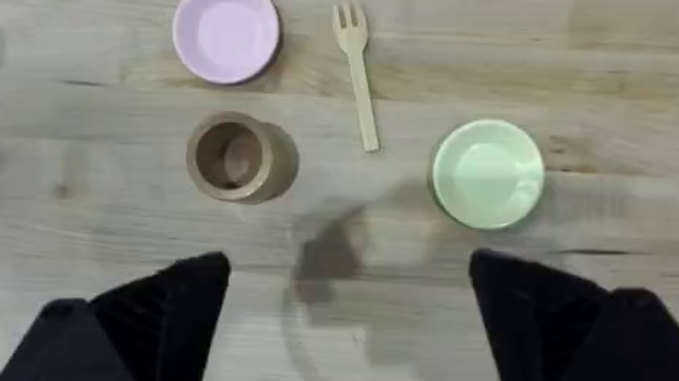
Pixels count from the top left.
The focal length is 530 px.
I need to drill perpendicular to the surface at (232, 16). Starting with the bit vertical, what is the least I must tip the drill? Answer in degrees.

about 2 degrees

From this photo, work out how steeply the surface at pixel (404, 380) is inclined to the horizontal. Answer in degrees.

about 0 degrees

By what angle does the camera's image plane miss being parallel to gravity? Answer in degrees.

about 85 degrees

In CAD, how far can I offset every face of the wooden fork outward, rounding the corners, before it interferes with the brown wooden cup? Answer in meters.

about 0.049 m

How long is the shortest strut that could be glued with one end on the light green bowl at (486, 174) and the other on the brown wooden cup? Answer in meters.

about 0.098 m

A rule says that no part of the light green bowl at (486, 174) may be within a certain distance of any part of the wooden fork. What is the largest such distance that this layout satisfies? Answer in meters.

about 0.040 m

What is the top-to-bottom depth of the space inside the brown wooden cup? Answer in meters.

about 0.056 m

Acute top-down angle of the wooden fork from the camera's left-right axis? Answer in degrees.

about 81 degrees

